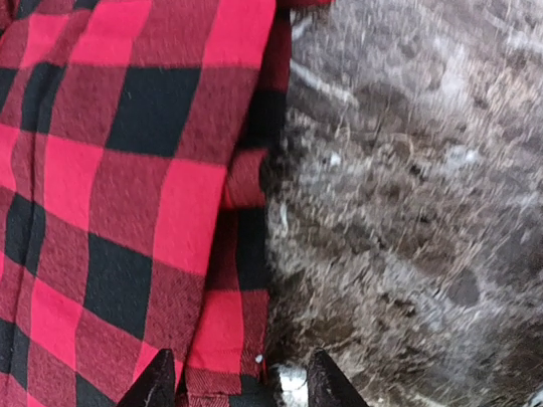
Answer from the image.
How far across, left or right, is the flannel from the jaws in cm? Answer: left 6.4 centimetres
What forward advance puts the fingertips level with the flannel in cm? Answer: about 9.5 centimetres
